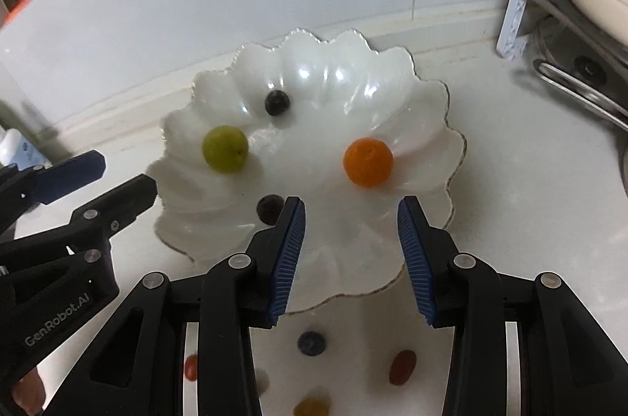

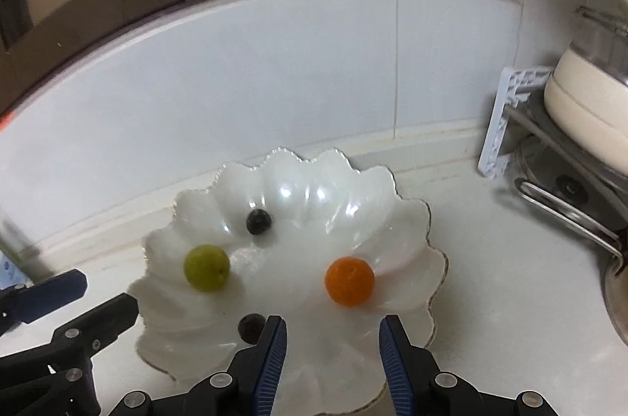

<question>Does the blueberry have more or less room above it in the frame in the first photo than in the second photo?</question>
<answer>less</answer>
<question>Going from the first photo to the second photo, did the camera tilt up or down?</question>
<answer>up</answer>
